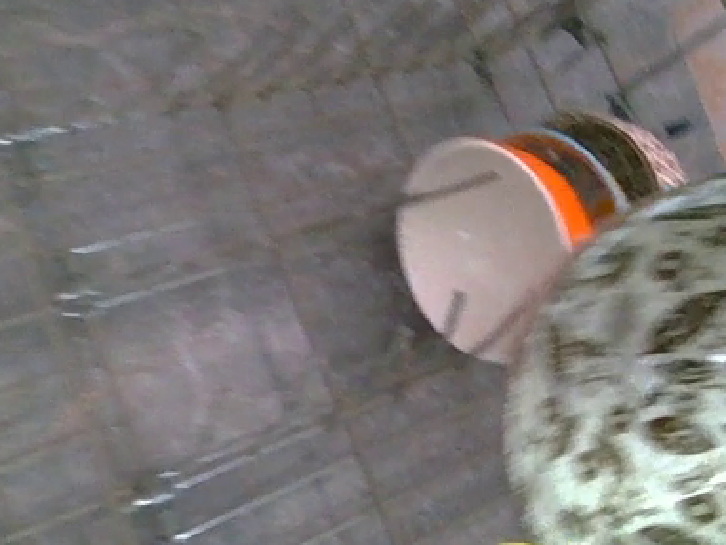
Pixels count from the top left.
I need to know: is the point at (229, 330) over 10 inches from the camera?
Yep.

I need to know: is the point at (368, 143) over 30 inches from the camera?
Nope.

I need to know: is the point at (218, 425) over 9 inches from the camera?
Yep.

